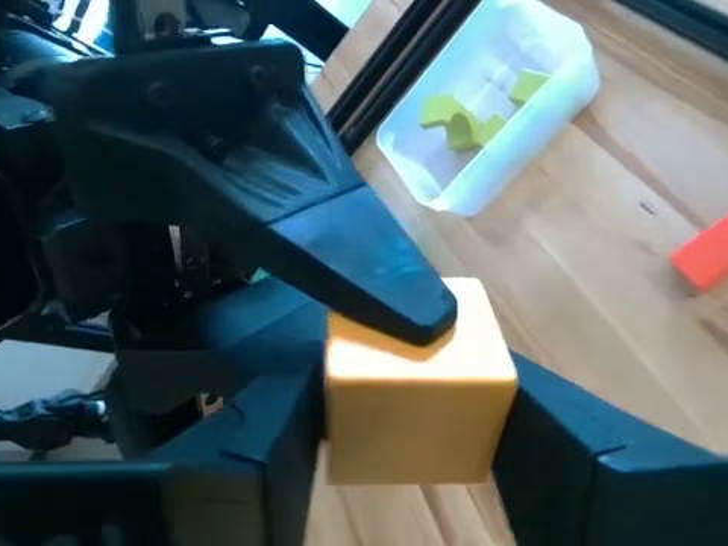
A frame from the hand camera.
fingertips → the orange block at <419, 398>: 28 millimeters
